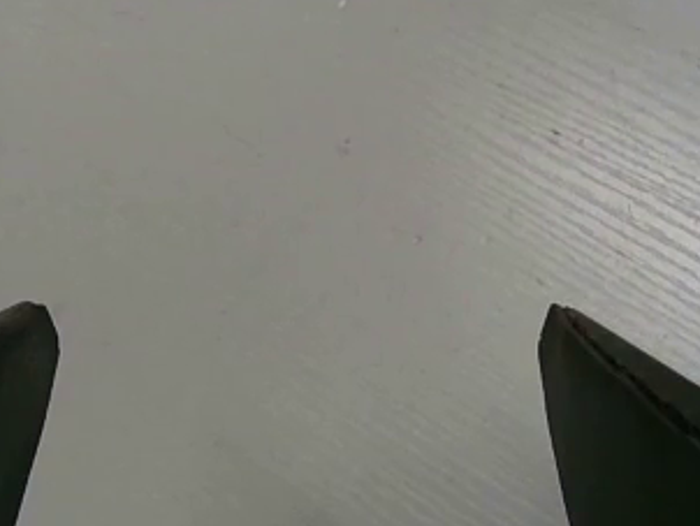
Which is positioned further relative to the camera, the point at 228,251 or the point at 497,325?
the point at 228,251

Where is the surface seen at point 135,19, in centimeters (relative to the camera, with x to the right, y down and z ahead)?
(-8.3, -9.4, 34.7)

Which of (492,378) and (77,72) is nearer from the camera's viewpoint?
(492,378)

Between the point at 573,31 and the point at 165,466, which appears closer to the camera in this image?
the point at 573,31

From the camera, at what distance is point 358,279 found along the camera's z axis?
295 millimetres

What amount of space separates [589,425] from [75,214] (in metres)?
0.258

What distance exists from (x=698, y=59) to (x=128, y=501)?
0.233 m

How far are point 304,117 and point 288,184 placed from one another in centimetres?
2.4

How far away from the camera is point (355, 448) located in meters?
0.286

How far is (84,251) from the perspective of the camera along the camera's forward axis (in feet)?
1.101

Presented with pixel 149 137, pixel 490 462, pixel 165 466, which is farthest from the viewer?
pixel 149 137

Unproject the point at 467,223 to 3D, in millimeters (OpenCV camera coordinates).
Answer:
(37, -13, 286)

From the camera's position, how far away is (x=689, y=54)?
270mm

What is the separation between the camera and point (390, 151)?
299 mm

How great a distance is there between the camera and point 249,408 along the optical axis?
0.301m

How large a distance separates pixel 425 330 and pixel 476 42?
9.5cm

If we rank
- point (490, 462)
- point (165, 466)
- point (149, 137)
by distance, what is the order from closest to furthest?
point (490, 462), point (165, 466), point (149, 137)

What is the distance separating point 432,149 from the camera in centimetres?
29.4

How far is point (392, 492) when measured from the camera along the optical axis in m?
0.279

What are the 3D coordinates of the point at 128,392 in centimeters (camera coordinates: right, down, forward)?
(-7.8, 4.5, 31.8)

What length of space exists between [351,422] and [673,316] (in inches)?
4.01

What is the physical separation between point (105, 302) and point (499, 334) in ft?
0.471

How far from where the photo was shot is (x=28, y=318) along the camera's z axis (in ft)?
0.450
